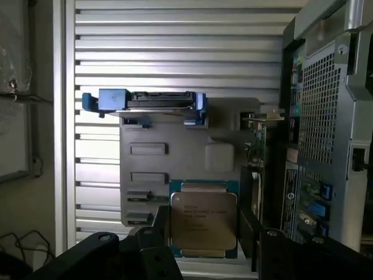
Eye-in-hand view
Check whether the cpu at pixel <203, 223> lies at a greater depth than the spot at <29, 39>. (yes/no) No
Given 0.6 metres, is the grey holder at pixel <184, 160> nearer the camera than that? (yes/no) Yes
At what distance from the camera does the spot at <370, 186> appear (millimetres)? Depth: 353 millimetres.
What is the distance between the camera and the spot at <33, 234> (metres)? The depth is 1.299 metres.
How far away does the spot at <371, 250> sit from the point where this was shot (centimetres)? Around 35.7 centimetres.
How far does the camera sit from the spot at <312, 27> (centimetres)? Maybe 27.2 centimetres.
